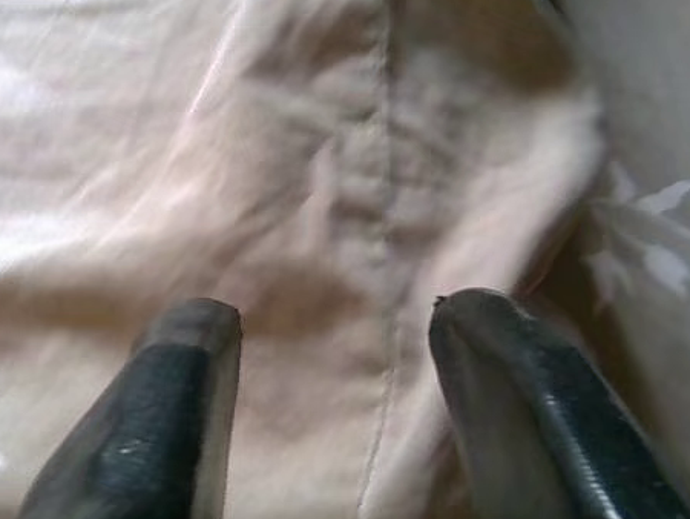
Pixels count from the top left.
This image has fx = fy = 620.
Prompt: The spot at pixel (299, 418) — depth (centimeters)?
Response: About 13 centimeters

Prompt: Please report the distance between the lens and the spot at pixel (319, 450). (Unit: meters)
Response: About 0.13 meters

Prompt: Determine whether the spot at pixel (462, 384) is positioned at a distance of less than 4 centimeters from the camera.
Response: No

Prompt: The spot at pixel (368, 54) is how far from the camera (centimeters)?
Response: About 16 centimeters

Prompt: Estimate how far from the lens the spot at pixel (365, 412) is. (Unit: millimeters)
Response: About 132 millimeters

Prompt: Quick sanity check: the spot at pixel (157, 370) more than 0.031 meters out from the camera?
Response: Yes

